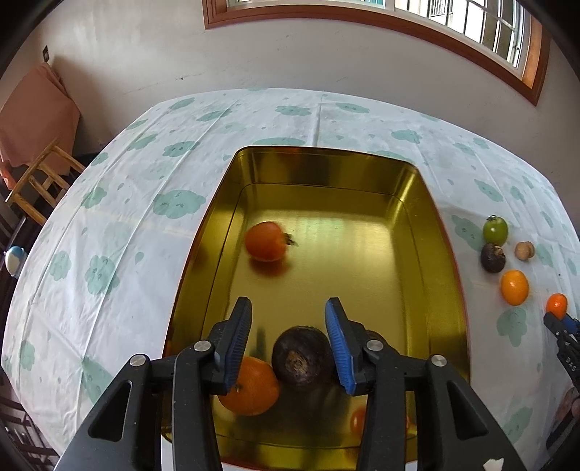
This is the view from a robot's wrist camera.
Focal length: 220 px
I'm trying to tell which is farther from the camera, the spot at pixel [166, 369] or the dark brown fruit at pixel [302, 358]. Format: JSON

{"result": "dark brown fruit at pixel [302, 358]"}

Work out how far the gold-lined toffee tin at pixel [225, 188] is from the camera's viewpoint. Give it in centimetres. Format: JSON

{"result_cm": 16.7}

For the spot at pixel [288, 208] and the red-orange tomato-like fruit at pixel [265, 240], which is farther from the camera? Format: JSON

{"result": "spot at pixel [288, 208]"}

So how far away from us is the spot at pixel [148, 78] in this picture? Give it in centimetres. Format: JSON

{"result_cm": 77.4}

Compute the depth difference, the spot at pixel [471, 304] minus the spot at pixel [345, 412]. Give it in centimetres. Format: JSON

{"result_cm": 3.6}

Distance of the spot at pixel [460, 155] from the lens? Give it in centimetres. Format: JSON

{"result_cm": 28.9}

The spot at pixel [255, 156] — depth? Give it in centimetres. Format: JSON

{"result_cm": 19.4}

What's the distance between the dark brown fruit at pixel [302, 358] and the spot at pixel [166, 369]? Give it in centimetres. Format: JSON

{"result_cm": 7.2}

